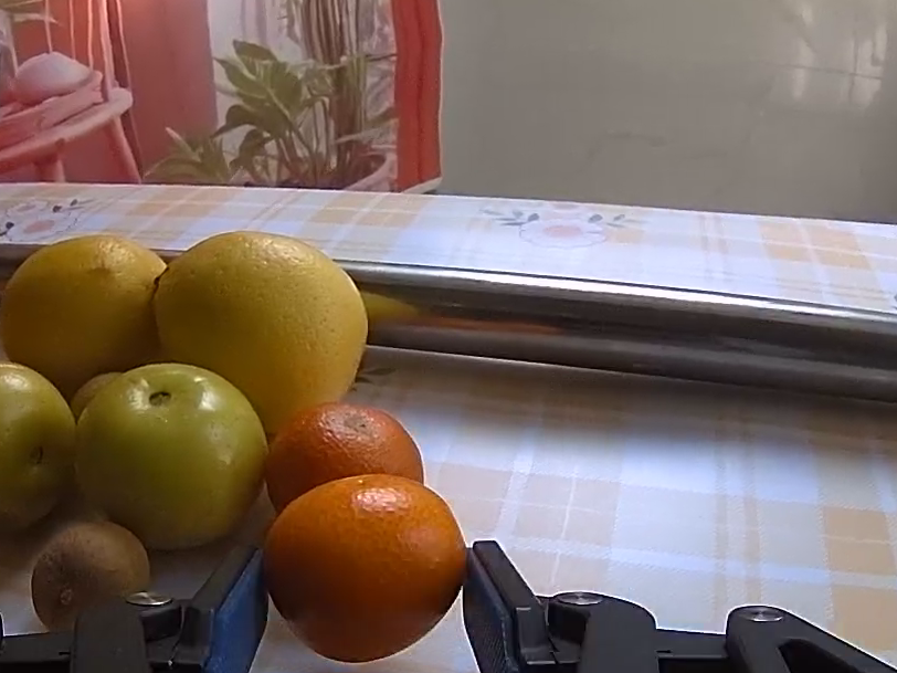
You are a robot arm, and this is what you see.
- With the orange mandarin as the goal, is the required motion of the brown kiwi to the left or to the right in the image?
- right
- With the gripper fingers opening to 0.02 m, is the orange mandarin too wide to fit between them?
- yes
